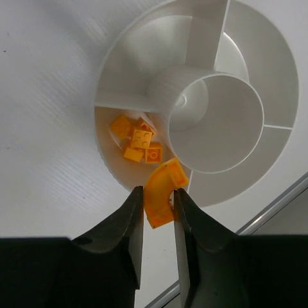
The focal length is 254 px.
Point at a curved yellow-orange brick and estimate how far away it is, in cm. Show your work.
Position in the image: (162, 192)
Edge pixels: (149, 223), (177, 159)
Span in the image = sqrt((177 - 149)^2 + (223 - 159)^2) = 70 px
Actual span: about 4.1 cm
Depth = focal length * actual span / span in the image = 254 * 4.1 / 70 = 14.9 cm
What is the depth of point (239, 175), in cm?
21.0
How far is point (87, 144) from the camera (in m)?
0.26
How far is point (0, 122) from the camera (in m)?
0.23
